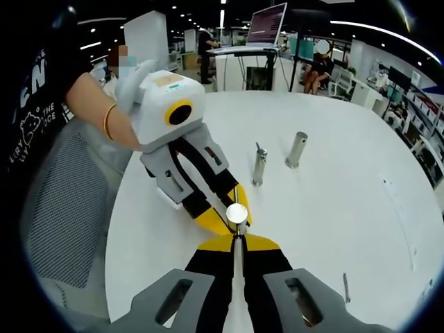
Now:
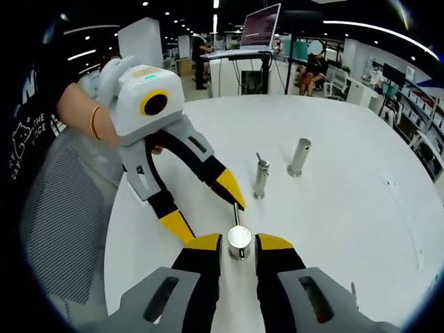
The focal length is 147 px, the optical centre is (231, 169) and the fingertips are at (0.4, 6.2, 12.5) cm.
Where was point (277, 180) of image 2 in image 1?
[275, 169]
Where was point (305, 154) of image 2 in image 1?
[301, 147]
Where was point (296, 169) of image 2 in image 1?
[294, 161]
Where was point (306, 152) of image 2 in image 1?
[303, 145]
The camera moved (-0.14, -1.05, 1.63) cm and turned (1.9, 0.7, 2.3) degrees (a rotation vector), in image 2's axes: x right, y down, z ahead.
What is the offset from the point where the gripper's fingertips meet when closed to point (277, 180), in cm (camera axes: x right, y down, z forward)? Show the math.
Match in image 1: (275, 169)
Lens distortion: small
Without the rotation = (275, 169) rotated by (-1.9, -0.7, -2.3) degrees = (273, 172)
Shift in y = 172 - 180 = -8 px, too small to triangulate
Estimated depth ≈ 22.9 cm
Right of the camera ≈ 7.5 cm
Down from the camera ≈ 1.7 cm
Offset = (right, down, depth) - fingertips = (7.5, 1.7, 22.9) - (0.4, 6.2, 12.5) = (7.1, -4.5, 10.4) cm
Would the fingertips close on that exact spot? no
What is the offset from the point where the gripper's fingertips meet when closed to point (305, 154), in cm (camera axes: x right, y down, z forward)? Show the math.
Match in image 1: (301, 147)
Lens distortion: small
Without the rotation = (301, 147) rotated by (-1.9, -0.7, -2.3) degrees = (298, 149)
Shift in x = 298 - 305 = -7 px, too small to triangulate
Estimated depth ≈ 19.9 cm
Right of the camera ≈ 11.0 cm
Down from the camera ≈ -2.2 cm
Offset = (right, down, depth) - fingertips = (11.0, -2.2, 19.9) - (0.4, 6.2, 12.5) = (10.6, -8.4, 7.4) cm
Would the fingertips close on that exact spot? no
